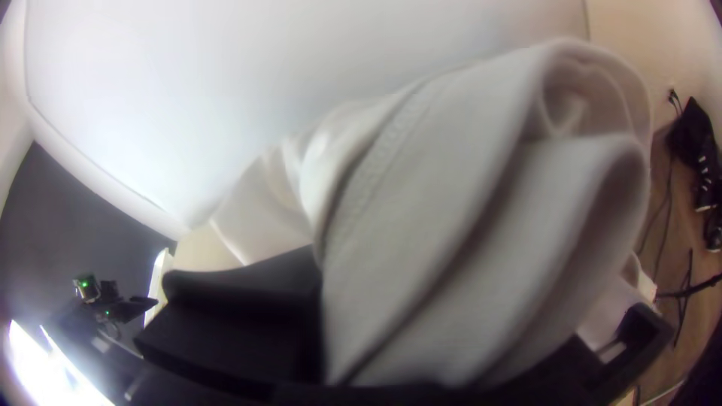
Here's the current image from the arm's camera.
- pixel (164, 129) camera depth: 62.3 cm
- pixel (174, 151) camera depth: 70.3 cm
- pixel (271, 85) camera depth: 51.9 cm
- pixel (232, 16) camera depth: 38.2 cm
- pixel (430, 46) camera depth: 45.0 cm
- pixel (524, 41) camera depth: 41.3 cm
